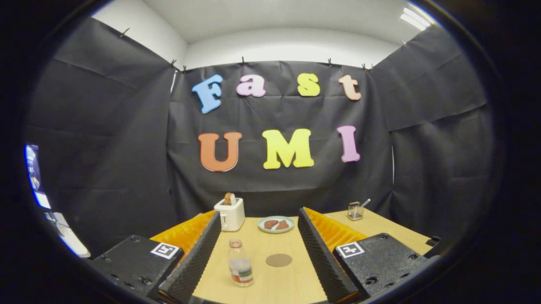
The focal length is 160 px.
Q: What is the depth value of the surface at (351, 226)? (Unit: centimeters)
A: Around 68.9 cm
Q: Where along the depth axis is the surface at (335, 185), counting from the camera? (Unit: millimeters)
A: Around 1073 mm
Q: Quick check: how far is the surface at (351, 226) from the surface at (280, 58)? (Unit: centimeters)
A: Around 174.7 cm
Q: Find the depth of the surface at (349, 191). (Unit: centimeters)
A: Around 106.9 cm
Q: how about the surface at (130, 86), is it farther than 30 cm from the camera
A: Yes
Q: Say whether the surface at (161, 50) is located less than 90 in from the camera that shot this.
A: Yes
